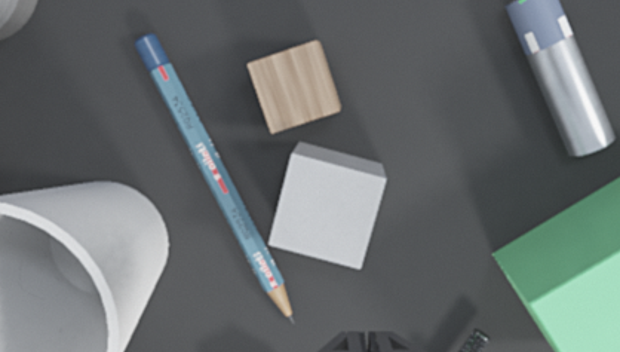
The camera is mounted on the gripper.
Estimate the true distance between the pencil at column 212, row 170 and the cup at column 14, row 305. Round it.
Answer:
~4 in
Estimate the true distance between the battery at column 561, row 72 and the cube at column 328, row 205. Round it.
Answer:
~4 in
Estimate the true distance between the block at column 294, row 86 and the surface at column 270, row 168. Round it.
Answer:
~2 in
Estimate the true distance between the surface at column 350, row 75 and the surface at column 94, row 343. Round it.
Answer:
~6 in
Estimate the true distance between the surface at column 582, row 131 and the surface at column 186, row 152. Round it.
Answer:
~6 in
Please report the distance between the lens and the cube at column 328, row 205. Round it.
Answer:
~9 in
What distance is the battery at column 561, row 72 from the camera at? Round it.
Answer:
~10 in
